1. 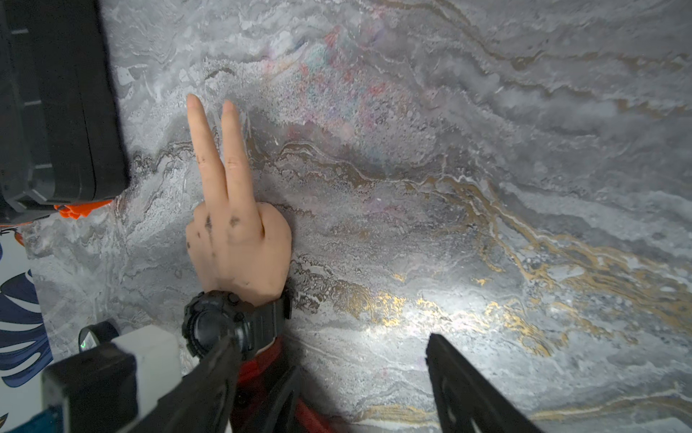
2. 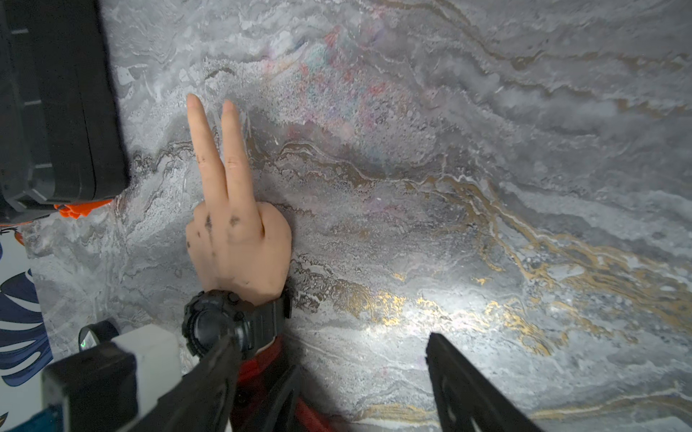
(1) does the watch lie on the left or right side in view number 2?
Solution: left
